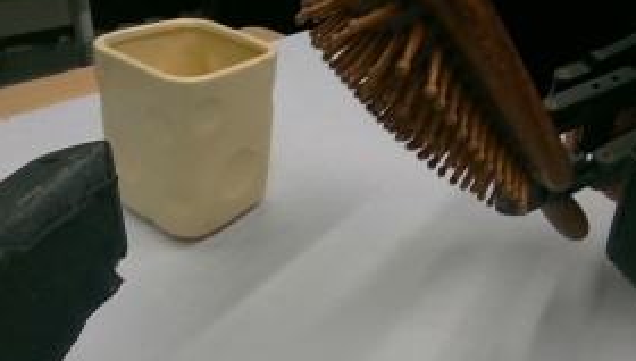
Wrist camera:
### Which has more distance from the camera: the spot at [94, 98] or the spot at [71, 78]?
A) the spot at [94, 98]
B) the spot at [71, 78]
B

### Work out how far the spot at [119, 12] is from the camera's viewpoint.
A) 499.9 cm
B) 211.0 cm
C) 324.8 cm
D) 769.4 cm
B

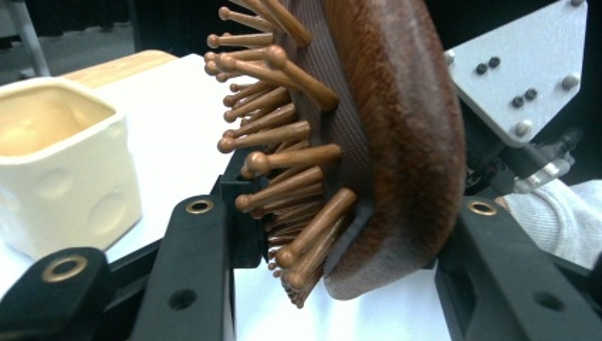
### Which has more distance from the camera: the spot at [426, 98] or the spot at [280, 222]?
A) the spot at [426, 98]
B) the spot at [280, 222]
B

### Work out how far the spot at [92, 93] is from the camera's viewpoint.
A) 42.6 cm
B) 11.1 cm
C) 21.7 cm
C

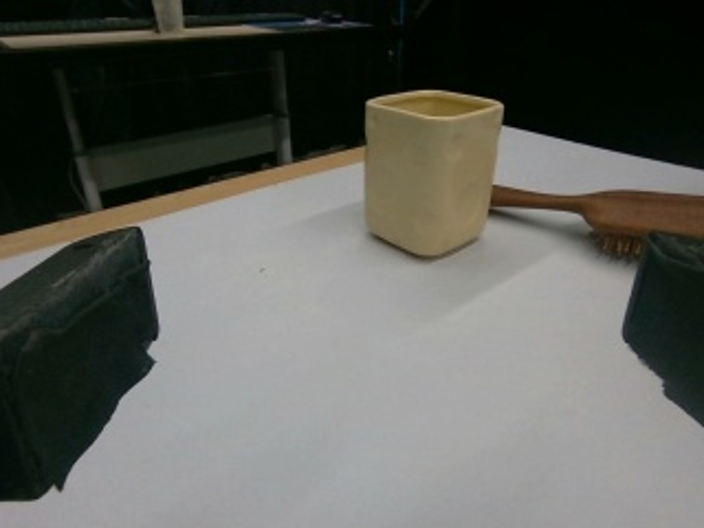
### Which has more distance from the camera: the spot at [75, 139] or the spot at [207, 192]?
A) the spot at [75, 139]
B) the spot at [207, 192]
A

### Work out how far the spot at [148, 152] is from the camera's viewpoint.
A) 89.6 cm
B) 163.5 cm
B

